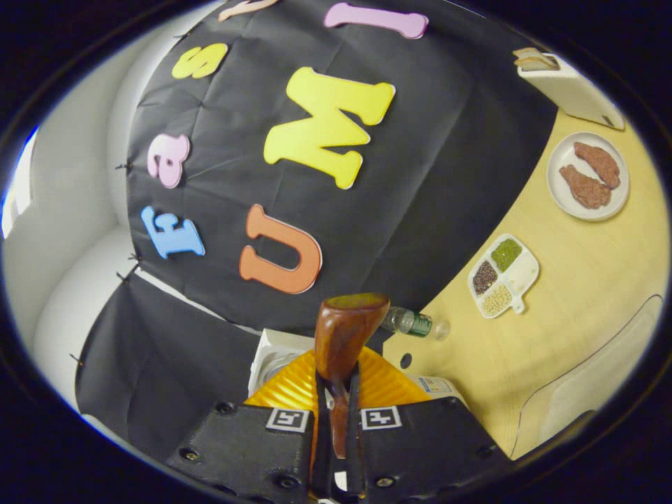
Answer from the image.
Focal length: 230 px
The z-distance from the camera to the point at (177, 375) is 32.4 in.
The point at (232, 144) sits 23.3 in from the camera.
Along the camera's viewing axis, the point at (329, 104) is 18.7 in out.
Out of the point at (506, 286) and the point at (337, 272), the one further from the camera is the point at (337, 272).
